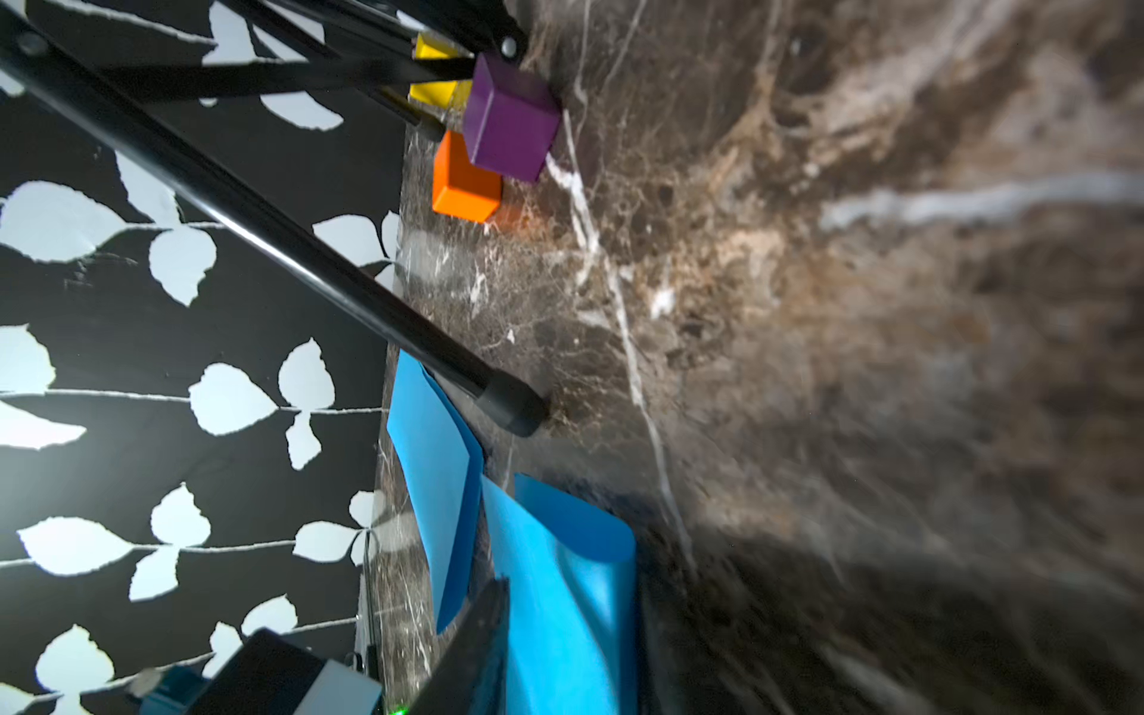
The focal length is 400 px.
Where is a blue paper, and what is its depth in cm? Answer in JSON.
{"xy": [557, 634], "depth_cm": 9.6}
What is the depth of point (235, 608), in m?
0.634
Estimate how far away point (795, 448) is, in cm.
7.3
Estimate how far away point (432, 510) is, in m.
0.268
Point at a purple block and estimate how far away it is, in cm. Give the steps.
Location: (510, 127)
Edge pixels: (467, 105), (556, 131)
Size in the image = sqrt((556 - 467)**2 + (131 - 105)**2) = 93 px
Actual size ~ 3.6 cm
Depth = focal length * actual size / size in the image = 400 * 3.6 / 93 = 15.5 cm
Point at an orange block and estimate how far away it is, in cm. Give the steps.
Location: (466, 187)
Edge pixels: (434, 169), (501, 186)
Size in the image = sqrt((501 - 434)**2 + (186 - 169)**2) = 69 px
Actual size ~ 3.4 cm
Depth = focal length * actual size / size in the image = 400 * 3.4 / 69 = 19.7 cm
